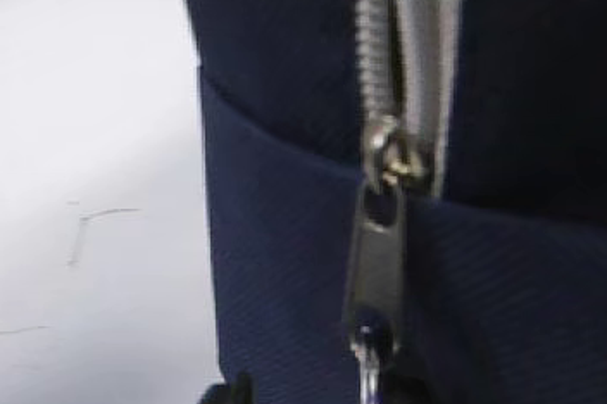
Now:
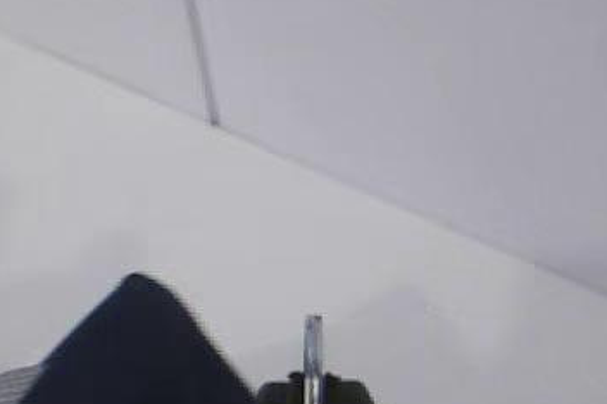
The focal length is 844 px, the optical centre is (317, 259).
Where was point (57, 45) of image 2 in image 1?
out of view
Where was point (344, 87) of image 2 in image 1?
out of view
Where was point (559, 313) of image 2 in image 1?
out of view
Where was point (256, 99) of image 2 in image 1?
out of view
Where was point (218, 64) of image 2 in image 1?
out of view
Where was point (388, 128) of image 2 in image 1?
out of view
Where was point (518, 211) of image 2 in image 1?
out of view
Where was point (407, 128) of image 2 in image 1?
out of view
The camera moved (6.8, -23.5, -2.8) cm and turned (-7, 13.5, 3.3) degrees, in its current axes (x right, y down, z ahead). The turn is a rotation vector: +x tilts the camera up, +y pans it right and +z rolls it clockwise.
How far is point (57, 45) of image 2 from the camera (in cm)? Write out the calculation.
Same point in image 1: out of view, so can't triangulate
Depth by eye ≈ 69.6 cm
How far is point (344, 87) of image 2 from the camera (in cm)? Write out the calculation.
Same point in image 1: out of view, so can't triangulate
Depth by eye ≈ 51.7 cm
